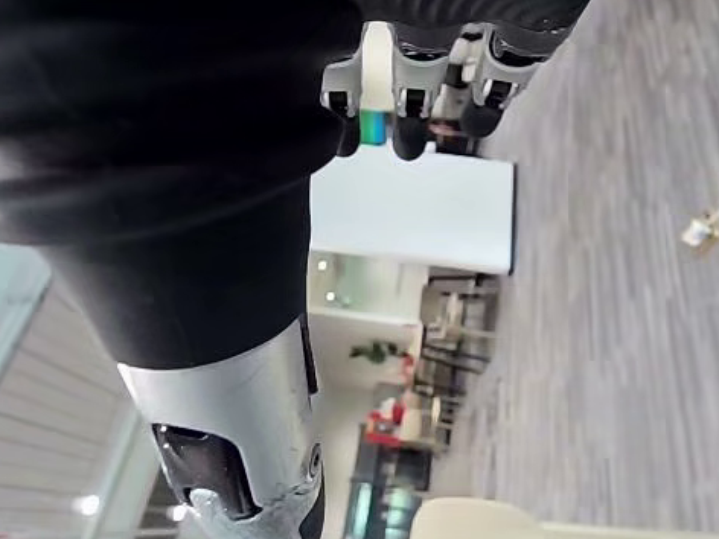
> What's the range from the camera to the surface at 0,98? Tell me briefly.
The estimated depth of the surface at 0,98 from the camera is 0.045m.
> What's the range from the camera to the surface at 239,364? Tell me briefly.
The estimated depth of the surface at 239,364 from the camera is 0.070m.
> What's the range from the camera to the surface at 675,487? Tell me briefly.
The estimated depth of the surface at 675,487 from the camera is 1.227m.
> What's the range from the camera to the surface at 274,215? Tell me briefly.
The estimated depth of the surface at 274,215 from the camera is 0.060m.
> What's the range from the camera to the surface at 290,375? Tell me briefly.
The estimated depth of the surface at 290,375 from the camera is 0.077m.
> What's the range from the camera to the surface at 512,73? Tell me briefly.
The estimated depth of the surface at 512,73 from the camera is 0.139m.
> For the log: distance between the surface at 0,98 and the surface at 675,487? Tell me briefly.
The vector from the surface at 0,98 to the surface at 675,487 has a length of 1.587m.
